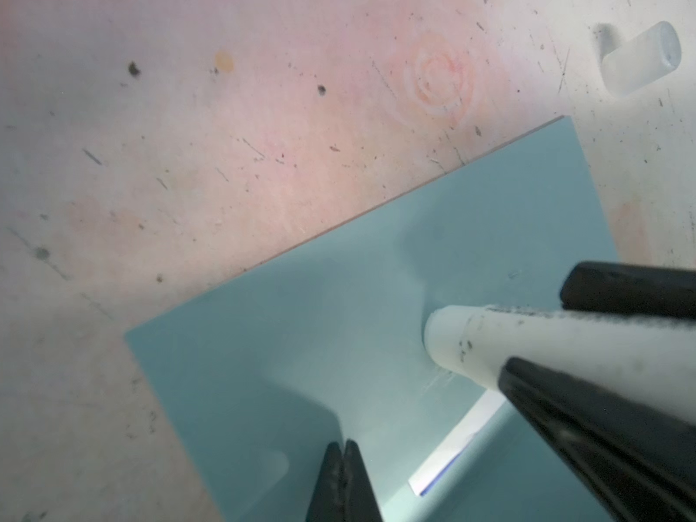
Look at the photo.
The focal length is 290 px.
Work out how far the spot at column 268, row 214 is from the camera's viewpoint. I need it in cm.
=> The depth is 9.6 centimeters.
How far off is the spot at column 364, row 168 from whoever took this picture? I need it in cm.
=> Its depth is about 11.3 centimeters.
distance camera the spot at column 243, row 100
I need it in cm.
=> Around 9.9 centimeters.
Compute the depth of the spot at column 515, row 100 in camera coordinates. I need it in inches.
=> Estimated at 6.0 inches.
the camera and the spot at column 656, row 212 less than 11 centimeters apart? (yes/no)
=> No.
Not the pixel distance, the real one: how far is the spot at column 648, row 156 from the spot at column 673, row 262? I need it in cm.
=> Around 6.6 centimeters.
